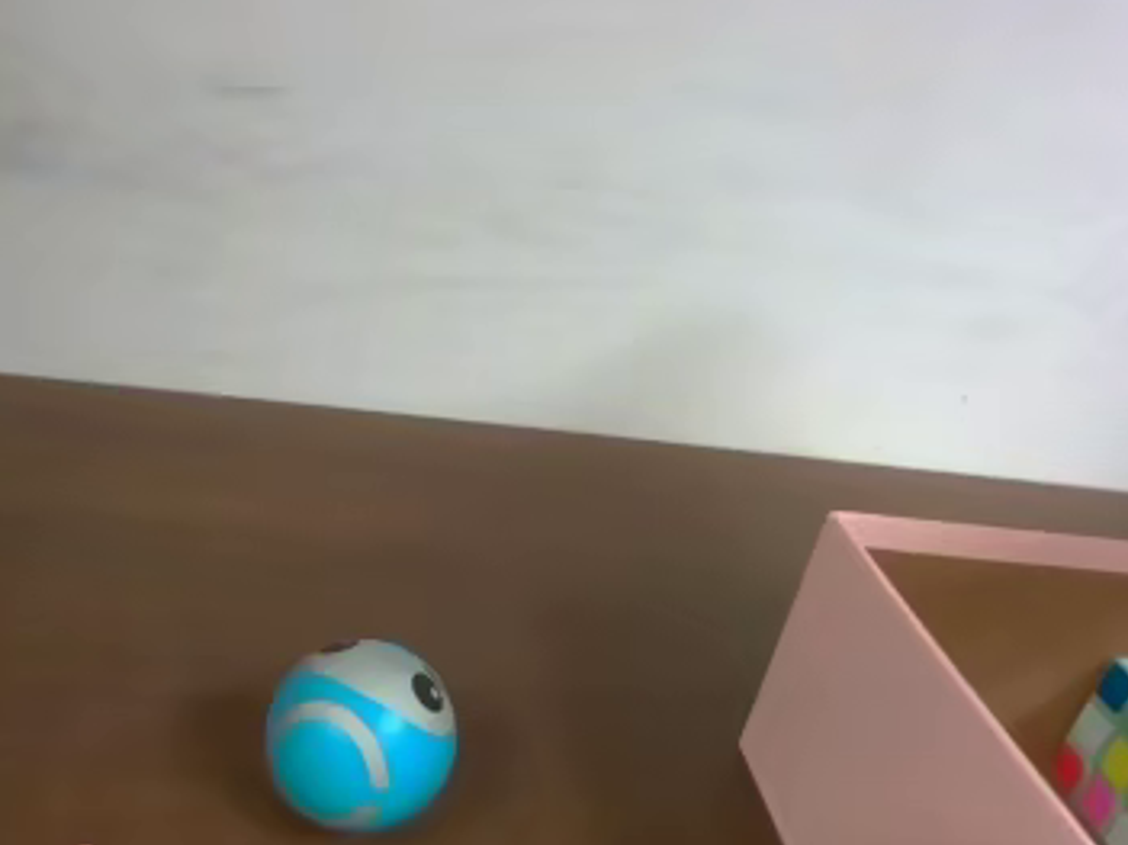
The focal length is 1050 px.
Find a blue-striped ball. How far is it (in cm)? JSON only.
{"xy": [358, 708], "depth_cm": 29.8}
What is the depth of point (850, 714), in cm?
31.7
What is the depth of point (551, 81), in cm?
54.0
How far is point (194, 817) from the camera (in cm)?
32.5
